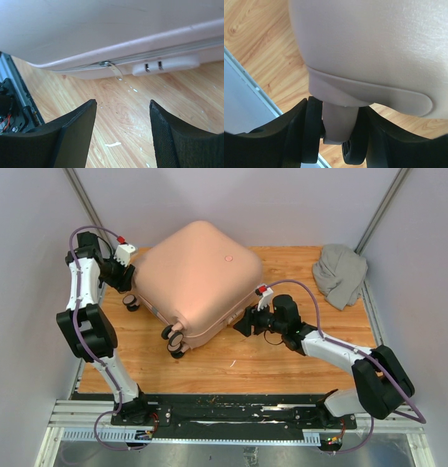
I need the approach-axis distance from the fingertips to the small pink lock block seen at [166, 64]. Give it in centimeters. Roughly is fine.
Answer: 5
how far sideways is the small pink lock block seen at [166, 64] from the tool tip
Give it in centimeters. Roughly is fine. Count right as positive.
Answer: 5
